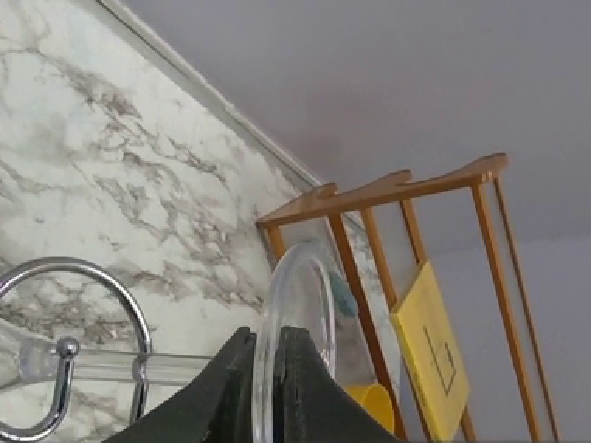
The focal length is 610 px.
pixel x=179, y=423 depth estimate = 8.4 centimeters
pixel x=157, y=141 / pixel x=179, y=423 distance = 61.2 centimeters
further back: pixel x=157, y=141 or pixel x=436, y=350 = pixel x=436, y=350
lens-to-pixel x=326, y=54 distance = 71.8 centimeters
